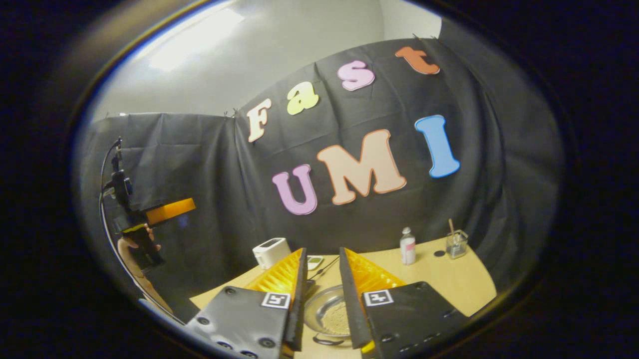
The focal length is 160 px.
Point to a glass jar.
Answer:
(456, 243)

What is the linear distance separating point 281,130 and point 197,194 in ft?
2.306

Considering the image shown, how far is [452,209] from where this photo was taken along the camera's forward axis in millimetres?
561

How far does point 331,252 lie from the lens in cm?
86.0

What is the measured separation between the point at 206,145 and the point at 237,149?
258mm

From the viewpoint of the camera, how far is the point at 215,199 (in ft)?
2.921

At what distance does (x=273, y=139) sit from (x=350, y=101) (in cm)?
52.5

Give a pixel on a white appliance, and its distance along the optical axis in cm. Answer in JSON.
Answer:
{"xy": [270, 251], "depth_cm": 77.1}

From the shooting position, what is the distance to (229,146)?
3.539 ft

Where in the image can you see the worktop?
[449, 279]

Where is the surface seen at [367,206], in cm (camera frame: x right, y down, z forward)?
(22.4, 12.5, 74.0)

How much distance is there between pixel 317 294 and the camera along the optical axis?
16.78 inches

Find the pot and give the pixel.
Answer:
(327, 314)

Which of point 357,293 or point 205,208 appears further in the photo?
point 205,208

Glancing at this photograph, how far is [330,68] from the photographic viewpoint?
727 millimetres

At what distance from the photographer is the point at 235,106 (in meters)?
1.280

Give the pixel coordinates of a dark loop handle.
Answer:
(324, 342)

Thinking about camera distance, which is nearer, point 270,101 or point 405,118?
point 405,118

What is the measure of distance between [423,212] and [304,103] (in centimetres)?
90.4

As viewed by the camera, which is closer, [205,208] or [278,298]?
[278,298]

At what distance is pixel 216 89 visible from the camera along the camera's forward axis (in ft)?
4.355

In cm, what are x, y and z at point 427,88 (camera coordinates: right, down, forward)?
(53.5, -54.4, 52.6)

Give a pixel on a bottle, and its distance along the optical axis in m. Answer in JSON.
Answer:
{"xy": [407, 246], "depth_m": 0.510}
